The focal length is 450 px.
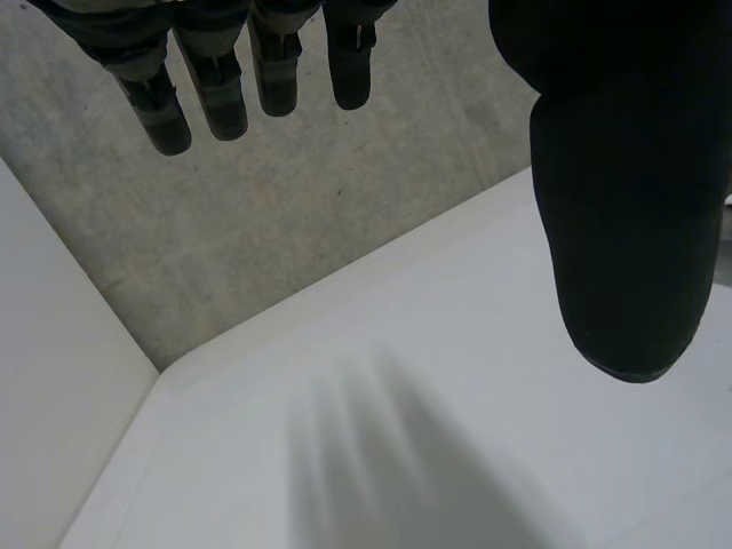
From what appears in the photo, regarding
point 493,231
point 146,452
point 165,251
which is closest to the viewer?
point 146,452

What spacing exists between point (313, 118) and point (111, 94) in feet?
0.852

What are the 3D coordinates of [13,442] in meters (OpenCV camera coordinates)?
(-0.284, 0.132, 0.358)

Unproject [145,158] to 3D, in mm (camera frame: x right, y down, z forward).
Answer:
(-296, -160, 596)

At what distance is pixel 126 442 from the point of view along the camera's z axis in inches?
17.88

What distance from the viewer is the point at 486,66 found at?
648mm

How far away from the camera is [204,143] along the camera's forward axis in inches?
23.82

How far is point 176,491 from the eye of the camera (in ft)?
1.081

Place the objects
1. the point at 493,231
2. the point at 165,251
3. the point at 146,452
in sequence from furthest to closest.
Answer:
the point at 165,251 > the point at 493,231 > the point at 146,452

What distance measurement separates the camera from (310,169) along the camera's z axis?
63.8 centimetres

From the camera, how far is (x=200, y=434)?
39.1 centimetres

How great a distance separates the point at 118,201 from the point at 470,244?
46.7cm

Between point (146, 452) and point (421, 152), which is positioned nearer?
point (146, 452)

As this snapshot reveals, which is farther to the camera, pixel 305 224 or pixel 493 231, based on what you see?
pixel 305 224

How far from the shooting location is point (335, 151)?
0.638 meters

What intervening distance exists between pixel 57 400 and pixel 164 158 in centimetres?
32.9

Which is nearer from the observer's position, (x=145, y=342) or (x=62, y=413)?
(x=62, y=413)

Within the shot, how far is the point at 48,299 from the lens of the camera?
1.634 ft

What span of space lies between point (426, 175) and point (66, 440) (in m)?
0.540

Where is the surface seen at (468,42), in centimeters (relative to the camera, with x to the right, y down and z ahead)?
(14.4, -33.6, 63.6)

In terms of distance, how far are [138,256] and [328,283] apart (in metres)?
0.267

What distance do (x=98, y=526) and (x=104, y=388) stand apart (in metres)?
0.203

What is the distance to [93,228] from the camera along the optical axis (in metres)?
0.604
